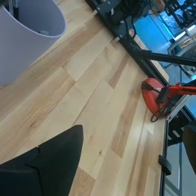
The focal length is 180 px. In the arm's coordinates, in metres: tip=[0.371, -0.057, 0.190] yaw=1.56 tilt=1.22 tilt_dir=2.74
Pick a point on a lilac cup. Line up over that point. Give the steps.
Lilac cup: pixel (13, 38)
Spot straight below the gripper: (13, 187)
Offset right in the image ≈ -0.083 m
Offset up in the image ≈ 0.116 m
Image right, in the arm's axes = (cos(yaw), sin(yaw)) = (cos(1.56), sin(1.56)) = (0.011, 1.000)
Image up, in the arm's axes = (-sin(yaw), cos(yaw)) = (-1.000, 0.011)
Move = offset right × image right + offset up × image up = -0.083 × (0.011, 1.000) + 0.116 × (-1.000, 0.011) = (-0.117, -0.082) m
Target = tip + move = (0.371, -0.057) + (-0.117, -0.082) = (0.254, -0.139) m
Distance to move = √((-0.117)² + (-0.082)²) = 0.143 m
Already lined up (within 0.02 m)? 0.143 ≥ 0.02, so no
